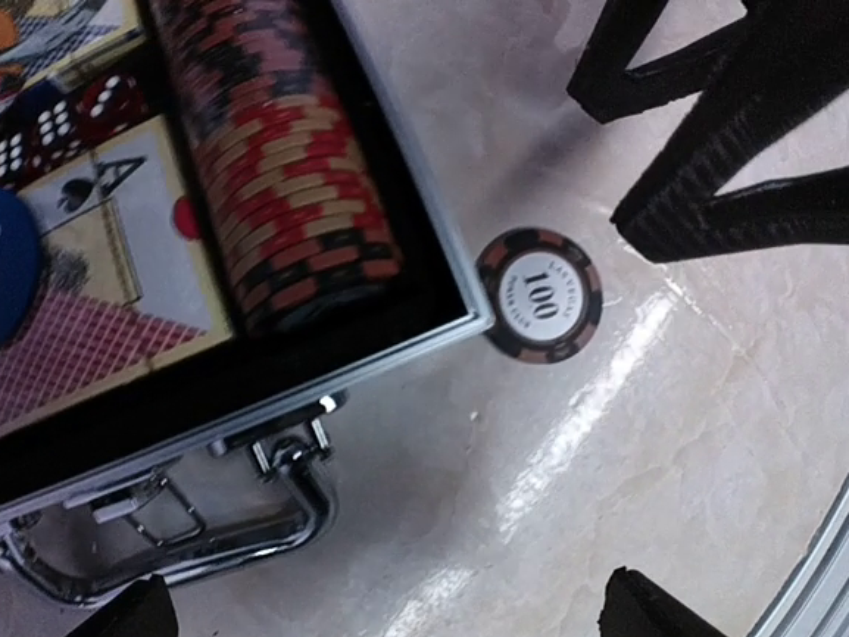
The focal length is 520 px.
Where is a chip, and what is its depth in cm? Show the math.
Location: (540, 278)
Endpoints: (532, 228), (552, 362)
Size in the image = sqrt((552 - 532)**2 + (362 - 228)**2) = 135 px
Actual size ~ 4.1 cm
Depth = focal length * actual size / size in the image = 520 * 4.1 / 135 = 15.8 cm
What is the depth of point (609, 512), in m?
0.150
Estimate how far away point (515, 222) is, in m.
0.149
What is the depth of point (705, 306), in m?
0.152
